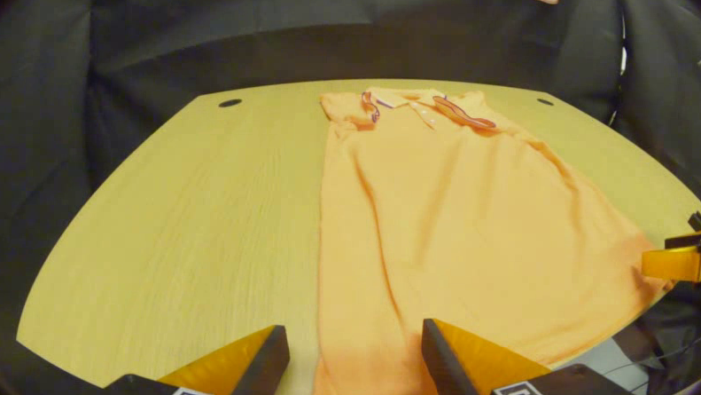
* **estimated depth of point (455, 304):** 0.188 m.
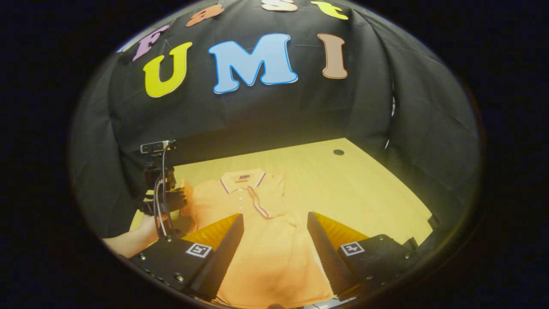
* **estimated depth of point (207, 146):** 0.615 m.
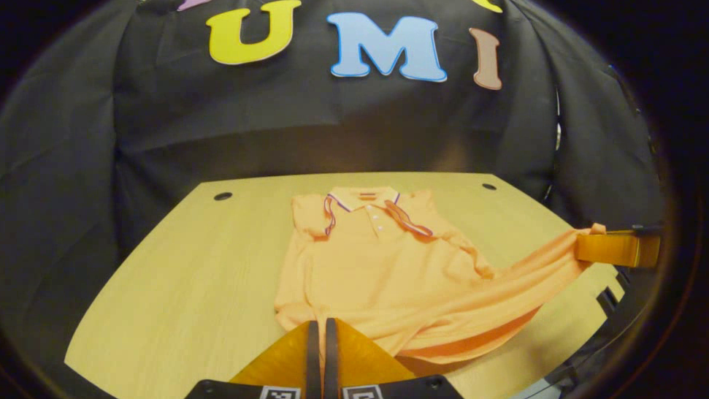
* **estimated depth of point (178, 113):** 0.613 m.
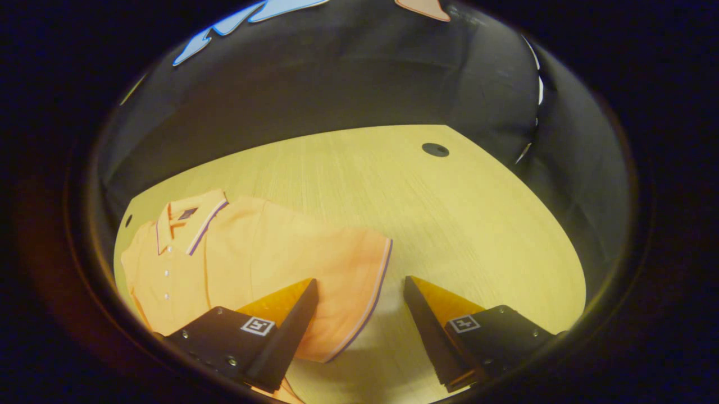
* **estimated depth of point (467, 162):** 0.271 m.
